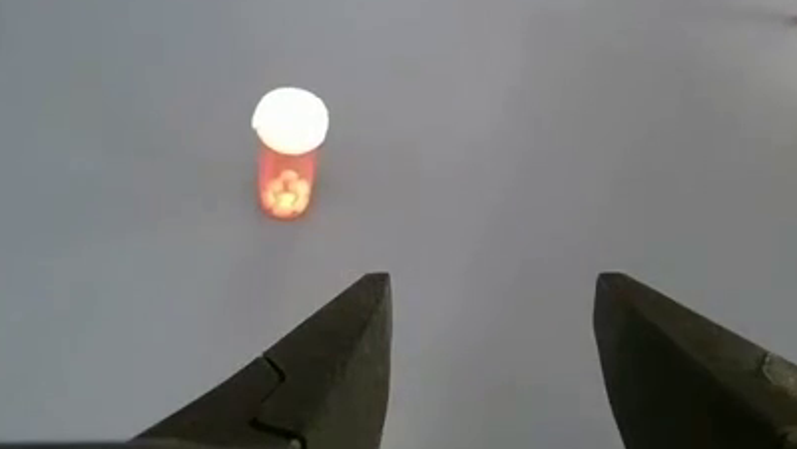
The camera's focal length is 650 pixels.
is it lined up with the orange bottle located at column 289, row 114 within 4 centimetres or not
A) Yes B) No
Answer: B) No
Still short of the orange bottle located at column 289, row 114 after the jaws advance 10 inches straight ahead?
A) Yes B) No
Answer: B) No
